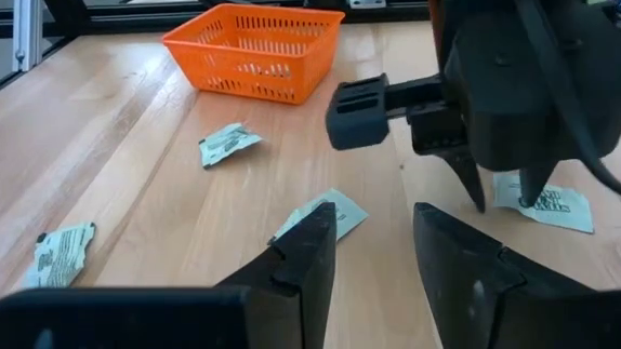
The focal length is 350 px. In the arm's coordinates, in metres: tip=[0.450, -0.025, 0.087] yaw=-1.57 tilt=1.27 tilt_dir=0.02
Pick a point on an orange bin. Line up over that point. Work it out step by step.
Orange bin: pixel (280, 39)
Going straight down, the gripper lands at: (370, 348)
Error right in the image ≈ -0.083 m
Error up in the image ≈ 0.329 m
Image right, in the arm's axes = (cos(yaw), sin(yaw)) = (cos(-1.57), sin(-1.57)) = (0.001, -1.000)
Image up, in the arm's axes = (-sin(yaw), cos(yaw)) = (1.000, 0.001)
Move = error right * image right + error up * image up = -0.083 * (0.001, -1.000) + 0.329 * (1.000, 0.001) = (0.329, 0.083) m
Target = tip + move = (0.450, -0.025) + (0.329, 0.083) = (0.779, 0.058) m
Length of the move = sqrt(0.329^2 + 0.083^2) = 0.339 m
Already lined up (within 0.02 m)? 0.339 >= 0.02, so no
